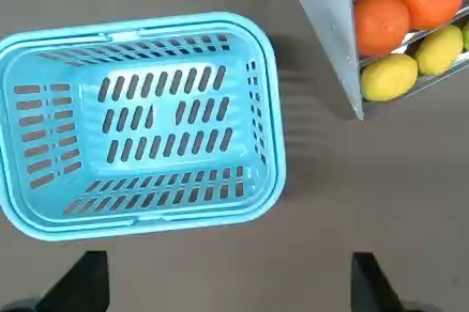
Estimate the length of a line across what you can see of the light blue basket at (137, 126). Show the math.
True size ≈ 23.1 cm
Edges: (122, 23), (143, 232)
Size in the image = sqrt((143 - 122)^2 + (232 - 23)^2) = 210 px
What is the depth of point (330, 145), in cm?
64.1
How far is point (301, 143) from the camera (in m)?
0.64
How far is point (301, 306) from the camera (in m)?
0.67
